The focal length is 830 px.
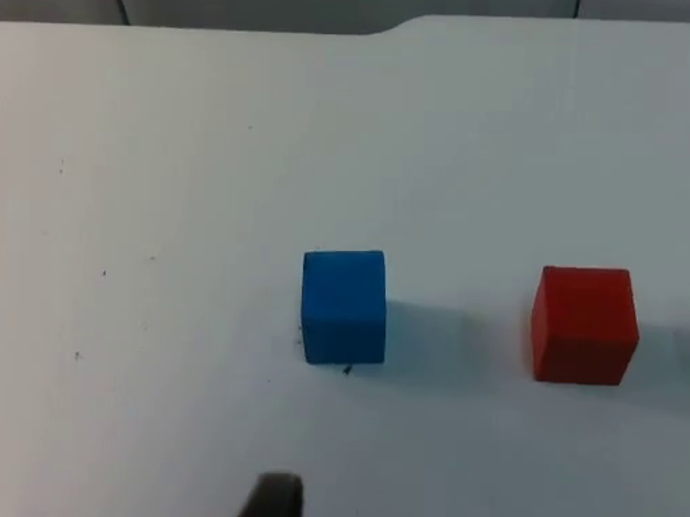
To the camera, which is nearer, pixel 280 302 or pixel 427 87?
pixel 280 302

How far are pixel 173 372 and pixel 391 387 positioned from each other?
0.440 ft

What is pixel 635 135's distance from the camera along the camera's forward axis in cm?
62.2

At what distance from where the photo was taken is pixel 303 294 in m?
0.48

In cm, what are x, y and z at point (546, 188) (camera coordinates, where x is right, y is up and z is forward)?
(14.1, 4.9, 59.3)

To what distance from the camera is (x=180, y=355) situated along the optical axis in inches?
20.33

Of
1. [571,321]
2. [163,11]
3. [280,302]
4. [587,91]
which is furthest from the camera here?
[163,11]

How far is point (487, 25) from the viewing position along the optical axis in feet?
2.31

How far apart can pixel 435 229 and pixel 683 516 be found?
0.24 metres

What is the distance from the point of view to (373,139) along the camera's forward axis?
629 millimetres

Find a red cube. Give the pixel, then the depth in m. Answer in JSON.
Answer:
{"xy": [583, 324], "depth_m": 0.465}

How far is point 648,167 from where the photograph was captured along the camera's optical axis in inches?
23.67

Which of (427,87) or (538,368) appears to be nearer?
(538,368)

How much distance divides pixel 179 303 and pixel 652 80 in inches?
15.64

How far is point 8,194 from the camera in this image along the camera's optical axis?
0.60 metres

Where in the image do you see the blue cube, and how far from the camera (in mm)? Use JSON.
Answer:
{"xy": [343, 306], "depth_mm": 474}

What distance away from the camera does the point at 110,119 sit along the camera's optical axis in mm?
651

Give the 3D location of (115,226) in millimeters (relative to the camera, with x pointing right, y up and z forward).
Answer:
(-159, 22, 583)

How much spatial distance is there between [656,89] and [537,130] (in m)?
0.10
